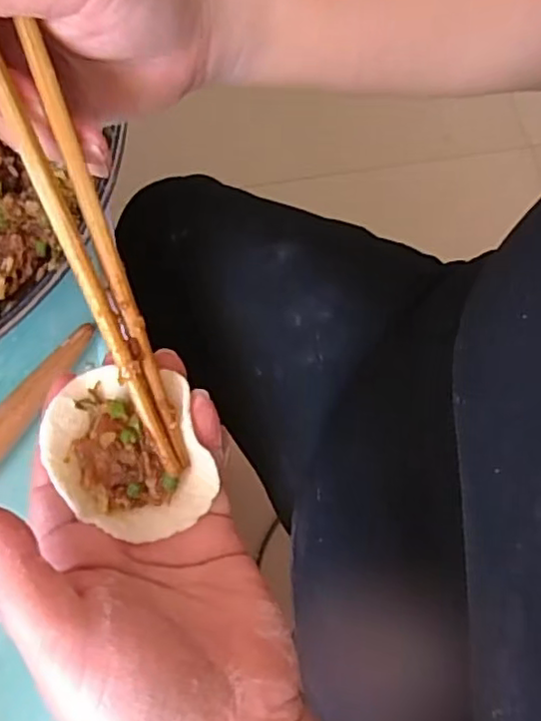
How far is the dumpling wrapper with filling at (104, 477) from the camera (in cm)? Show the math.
Endpoints: (39, 456), (213, 456)
Real span ≈ 6.0 cm
Apparent span = 213 − 39 = 174 px
Focal length ≈ 650 px
Depth = focal length × real span / apparent span = 650 × 6.0 / 174 = 22.4 cm
